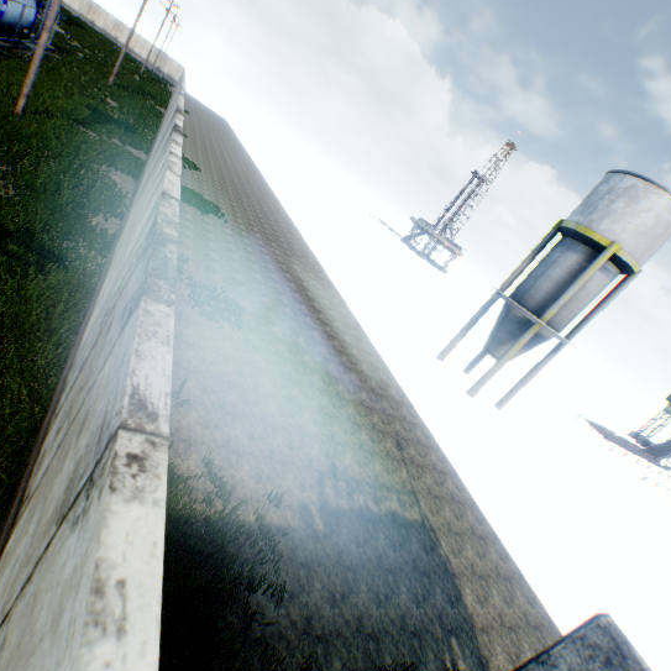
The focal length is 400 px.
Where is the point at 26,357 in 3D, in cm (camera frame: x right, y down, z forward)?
(-449, 32, 558)

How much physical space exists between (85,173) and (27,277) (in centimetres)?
762

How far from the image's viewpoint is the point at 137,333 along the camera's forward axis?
219cm

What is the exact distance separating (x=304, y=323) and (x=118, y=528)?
13.7 m

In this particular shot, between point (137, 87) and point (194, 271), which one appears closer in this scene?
point (194, 271)

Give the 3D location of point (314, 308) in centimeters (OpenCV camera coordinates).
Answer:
(-96, -121, 1716)

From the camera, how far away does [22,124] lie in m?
12.8

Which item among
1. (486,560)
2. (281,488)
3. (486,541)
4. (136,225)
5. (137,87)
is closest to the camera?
(136,225)

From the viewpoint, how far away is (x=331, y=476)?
8730 mm

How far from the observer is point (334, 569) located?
6826 mm

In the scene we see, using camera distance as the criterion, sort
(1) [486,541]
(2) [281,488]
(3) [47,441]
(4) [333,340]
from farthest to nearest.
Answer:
(4) [333,340] > (1) [486,541] > (2) [281,488] > (3) [47,441]

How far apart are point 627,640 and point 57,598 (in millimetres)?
3511

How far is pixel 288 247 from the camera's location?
23.2 metres

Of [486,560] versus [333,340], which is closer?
[486,560]

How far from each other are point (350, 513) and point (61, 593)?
24.2 ft

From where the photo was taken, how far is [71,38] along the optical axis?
125 feet

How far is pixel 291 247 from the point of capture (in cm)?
2359

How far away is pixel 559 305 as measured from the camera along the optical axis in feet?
63.9

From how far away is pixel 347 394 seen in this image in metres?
12.4

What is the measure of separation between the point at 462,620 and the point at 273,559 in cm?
421

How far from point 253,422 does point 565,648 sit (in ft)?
21.4

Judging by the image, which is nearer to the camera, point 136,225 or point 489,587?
point 136,225

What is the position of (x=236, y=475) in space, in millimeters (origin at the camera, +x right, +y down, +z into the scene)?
(-1778, 2467, 7075)
